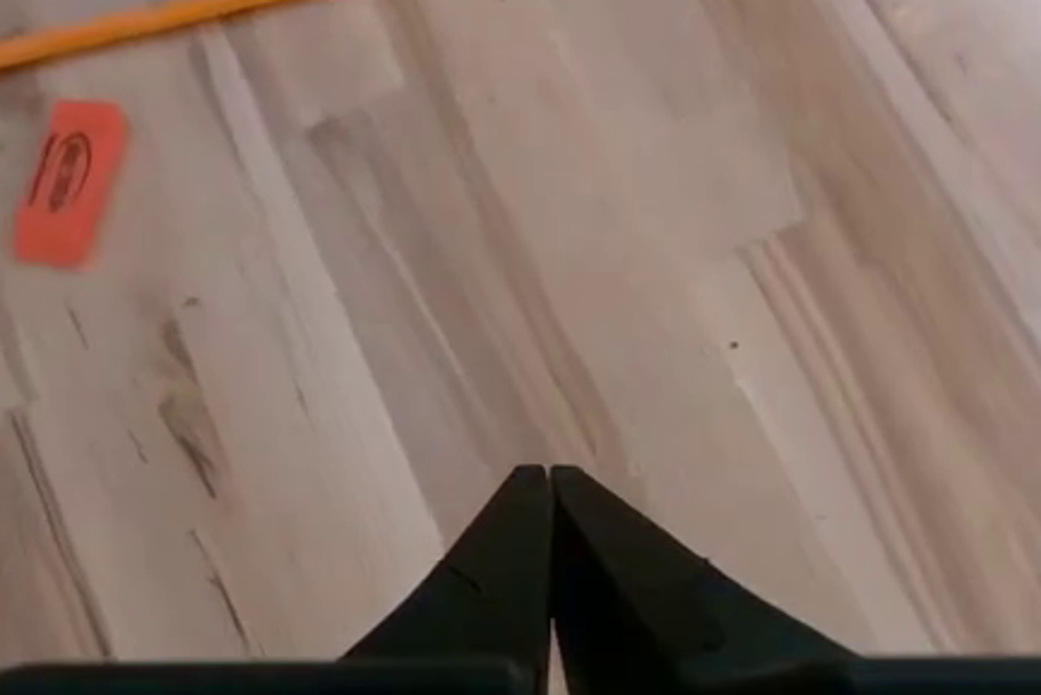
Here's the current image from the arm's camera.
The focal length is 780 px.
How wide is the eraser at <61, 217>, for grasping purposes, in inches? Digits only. 0.9
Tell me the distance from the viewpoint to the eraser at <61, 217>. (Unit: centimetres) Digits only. 22.1
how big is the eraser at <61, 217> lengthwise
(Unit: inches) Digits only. 1.9
